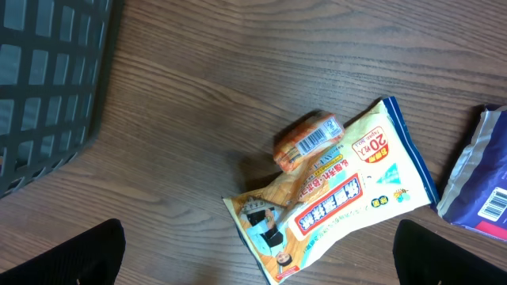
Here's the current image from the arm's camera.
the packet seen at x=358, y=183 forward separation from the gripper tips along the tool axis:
16.4 centimetres
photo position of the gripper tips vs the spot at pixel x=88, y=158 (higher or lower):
lower
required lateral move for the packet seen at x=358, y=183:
right
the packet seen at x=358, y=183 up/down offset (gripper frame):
down: 9.2 centimetres
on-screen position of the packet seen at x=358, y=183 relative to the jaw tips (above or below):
above
